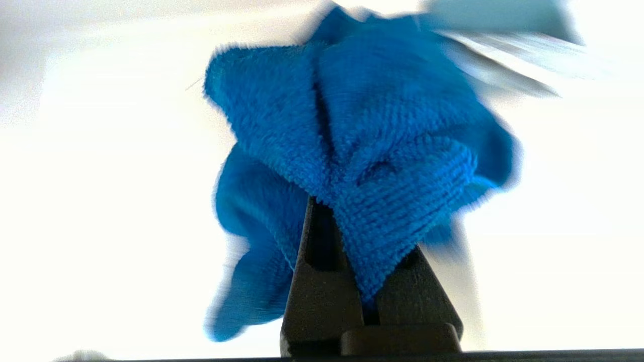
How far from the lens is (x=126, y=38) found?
0.212 metres

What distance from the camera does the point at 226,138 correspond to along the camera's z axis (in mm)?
199

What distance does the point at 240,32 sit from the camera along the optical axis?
8.55 inches

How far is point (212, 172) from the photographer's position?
193 mm

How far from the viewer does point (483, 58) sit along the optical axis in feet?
0.761

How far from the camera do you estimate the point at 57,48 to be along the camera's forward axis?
20.7cm

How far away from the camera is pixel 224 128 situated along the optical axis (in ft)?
0.656

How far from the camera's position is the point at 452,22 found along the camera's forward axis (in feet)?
0.777

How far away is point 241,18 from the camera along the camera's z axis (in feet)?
0.716
